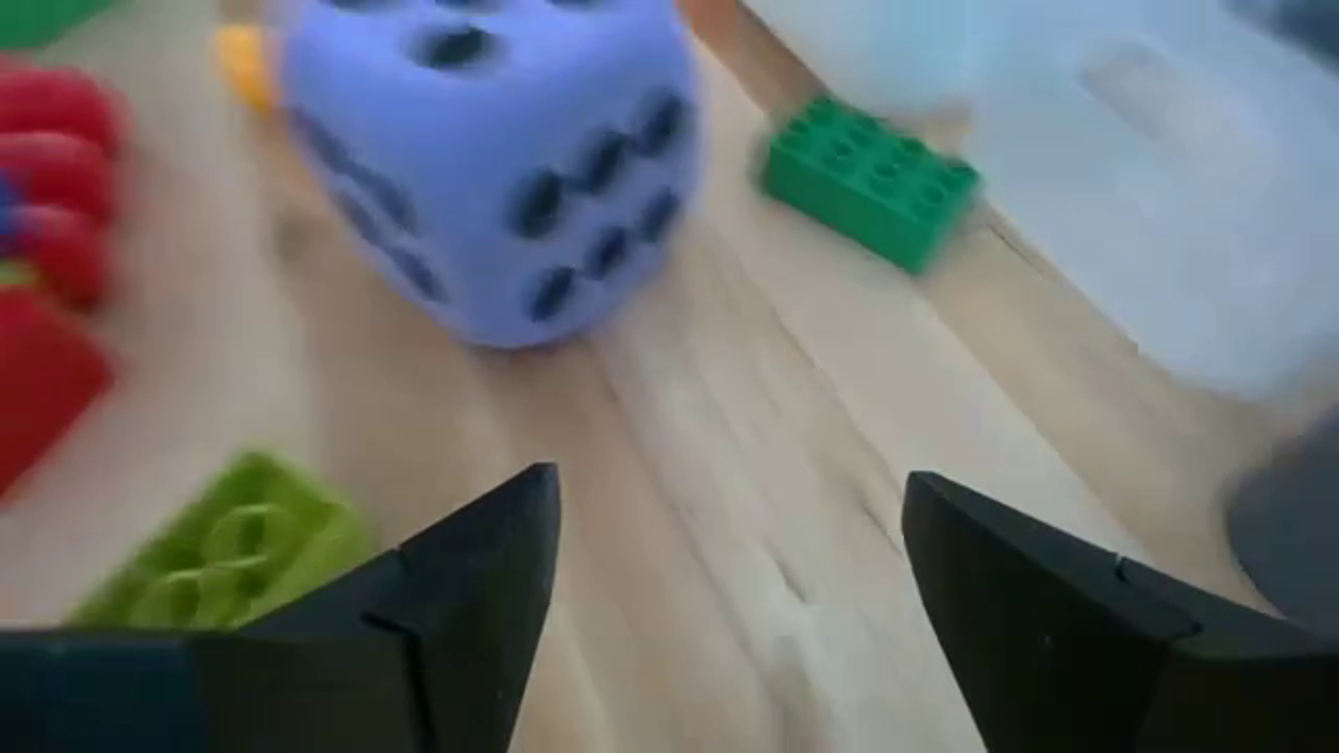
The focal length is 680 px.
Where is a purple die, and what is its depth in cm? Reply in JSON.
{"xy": [494, 113], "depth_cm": 13.0}
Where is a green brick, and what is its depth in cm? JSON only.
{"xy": [858, 174], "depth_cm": 20.8}
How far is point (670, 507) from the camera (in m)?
0.168
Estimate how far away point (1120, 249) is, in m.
0.214
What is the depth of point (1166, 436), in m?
0.182
